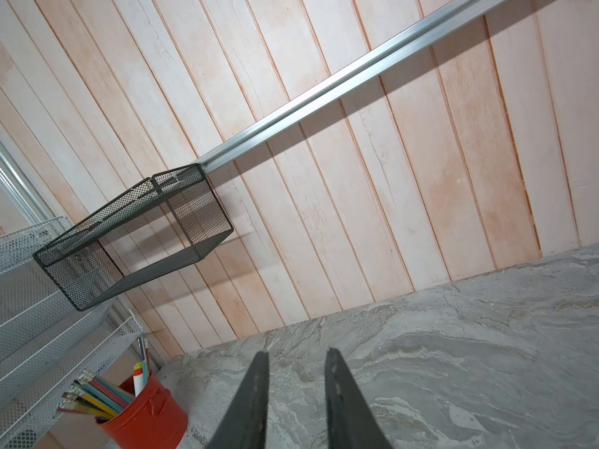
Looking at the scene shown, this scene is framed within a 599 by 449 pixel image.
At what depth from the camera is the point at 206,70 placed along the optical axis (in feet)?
1.45

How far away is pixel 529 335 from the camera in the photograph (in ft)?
1.07

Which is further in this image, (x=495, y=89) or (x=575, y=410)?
(x=495, y=89)

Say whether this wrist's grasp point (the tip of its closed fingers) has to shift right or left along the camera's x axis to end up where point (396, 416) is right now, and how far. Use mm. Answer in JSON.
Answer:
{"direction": "right", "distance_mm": 122}

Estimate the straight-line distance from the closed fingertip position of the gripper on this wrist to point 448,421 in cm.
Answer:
30.4

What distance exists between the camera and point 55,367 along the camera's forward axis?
52.6 cm

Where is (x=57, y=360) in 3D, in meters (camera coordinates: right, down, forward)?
(-0.513, 0.270, 0.532)

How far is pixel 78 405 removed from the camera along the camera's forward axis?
0.39 metres

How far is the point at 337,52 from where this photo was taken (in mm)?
389

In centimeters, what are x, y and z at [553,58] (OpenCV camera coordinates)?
(34.5, -21.0, 33.8)

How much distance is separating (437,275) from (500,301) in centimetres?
10.4

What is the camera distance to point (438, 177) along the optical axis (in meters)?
0.42

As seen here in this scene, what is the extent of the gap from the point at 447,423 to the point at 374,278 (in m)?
0.24

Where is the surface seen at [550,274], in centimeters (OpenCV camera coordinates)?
(38.6, 7.1, 38.6)

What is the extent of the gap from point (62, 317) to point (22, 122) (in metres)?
0.42

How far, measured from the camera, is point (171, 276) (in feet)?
2.05

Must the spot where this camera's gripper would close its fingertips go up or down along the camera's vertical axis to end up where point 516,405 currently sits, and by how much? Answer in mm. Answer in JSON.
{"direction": "down", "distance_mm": 133}

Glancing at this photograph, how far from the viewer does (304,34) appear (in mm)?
391

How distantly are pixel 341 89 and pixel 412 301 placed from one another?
1.201ft

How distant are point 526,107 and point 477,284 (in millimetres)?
266

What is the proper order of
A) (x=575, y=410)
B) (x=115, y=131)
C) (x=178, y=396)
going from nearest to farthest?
(x=575, y=410)
(x=115, y=131)
(x=178, y=396)

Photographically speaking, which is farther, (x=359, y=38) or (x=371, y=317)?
(x=371, y=317)

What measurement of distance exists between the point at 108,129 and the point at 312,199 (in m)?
0.45

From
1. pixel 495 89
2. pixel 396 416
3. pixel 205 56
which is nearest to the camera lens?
pixel 396 416

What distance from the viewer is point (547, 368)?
0.945 feet

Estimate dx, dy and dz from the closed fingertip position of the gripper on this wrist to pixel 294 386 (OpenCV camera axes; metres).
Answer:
(-0.009, 0.211, 0.340)

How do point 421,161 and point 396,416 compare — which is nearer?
point 396,416
